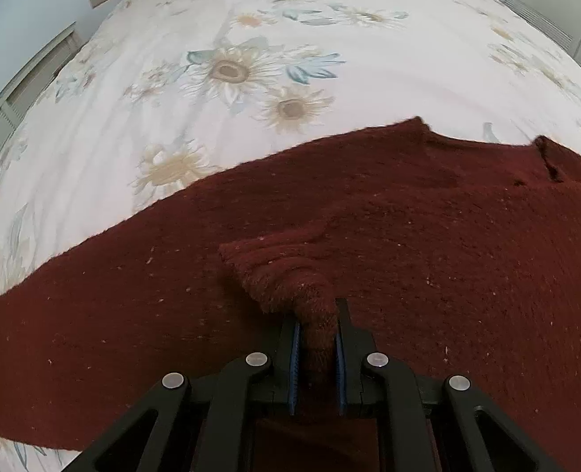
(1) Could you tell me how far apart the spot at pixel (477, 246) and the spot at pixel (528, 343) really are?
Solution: The distance separating the spot at pixel (477, 246) and the spot at pixel (528, 343) is roughly 3.0 in.
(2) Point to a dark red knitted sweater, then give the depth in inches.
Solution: (400, 238), 5.8 in
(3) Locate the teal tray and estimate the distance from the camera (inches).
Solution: I can't tell, because I don't see any teal tray.
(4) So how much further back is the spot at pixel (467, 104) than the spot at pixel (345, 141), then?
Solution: The depth of the spot at pixel (467, 104) exceeds that of the spot at pixel (345, 141) by 1.5 in.
